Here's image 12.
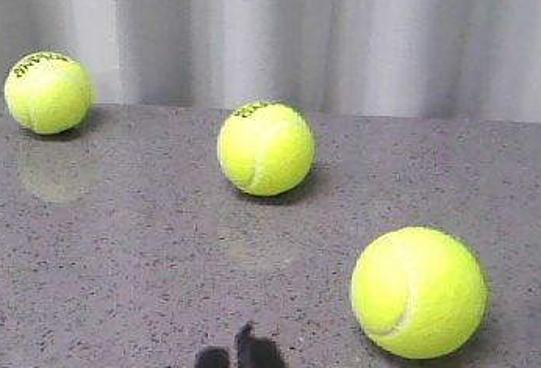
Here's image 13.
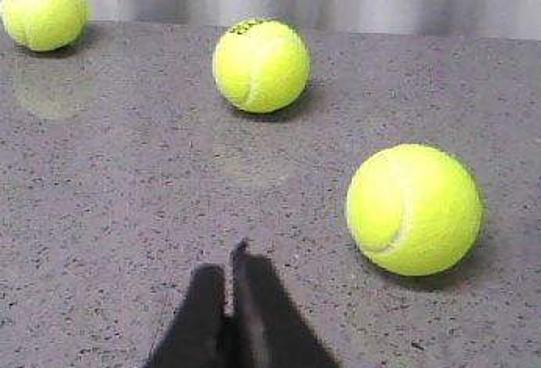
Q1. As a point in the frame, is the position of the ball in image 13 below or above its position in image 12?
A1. above

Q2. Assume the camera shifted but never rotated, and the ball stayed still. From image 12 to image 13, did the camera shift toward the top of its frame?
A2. no

